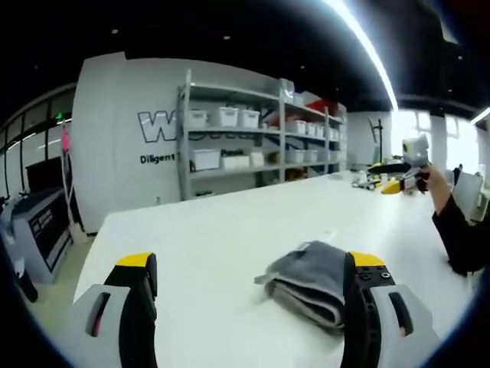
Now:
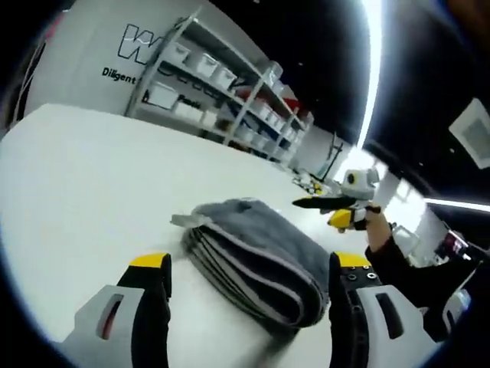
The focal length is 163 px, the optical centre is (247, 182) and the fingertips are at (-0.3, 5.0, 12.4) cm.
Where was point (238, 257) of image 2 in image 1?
[299, 291]
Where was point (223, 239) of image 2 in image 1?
[287, 283]
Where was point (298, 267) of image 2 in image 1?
[334, 290]
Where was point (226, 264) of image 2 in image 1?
[292, 297]
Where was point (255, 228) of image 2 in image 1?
[309, 267]
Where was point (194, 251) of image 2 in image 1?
[273, 294]
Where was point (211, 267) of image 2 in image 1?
[285, 301]
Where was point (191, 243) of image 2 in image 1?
[270, 289]
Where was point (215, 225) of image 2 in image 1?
[281, 275]
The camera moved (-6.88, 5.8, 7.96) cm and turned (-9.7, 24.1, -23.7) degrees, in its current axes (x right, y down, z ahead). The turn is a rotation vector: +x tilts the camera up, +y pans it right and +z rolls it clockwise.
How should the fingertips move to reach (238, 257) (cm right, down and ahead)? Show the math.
Same point in image 1: (299, 291)
Lens distortion: too large to triangulate
Depth ≈ 14.7 cm
Right of the camera ≈ -0.9 cm
Down from the camera ≈ 7.2 cm
From the fingertips = (right, down, depth) - fingertips = (-0.9, 7.2, 14.7) - (-0.3, 5.0, 12.4) = (-0.6, 2.2, 2.3) cm
Between the fingers? no
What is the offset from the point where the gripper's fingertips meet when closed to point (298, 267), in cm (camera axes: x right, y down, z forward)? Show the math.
Same point in image 1: (334, 290)
Lens distortion: too large to triangulate
Depth ≈ 13.0 cm
Right of the camera ≈ 4.7 cm
Down from the camera ≈ 7.8 cm
From the fingertips = (right, down, depth) - fingertips = (4.7, 7.8, 13.0) - (-0.3, 5.0, 12.4) = (5.0, 2.8, 0.6) cm
Between the fingers? no
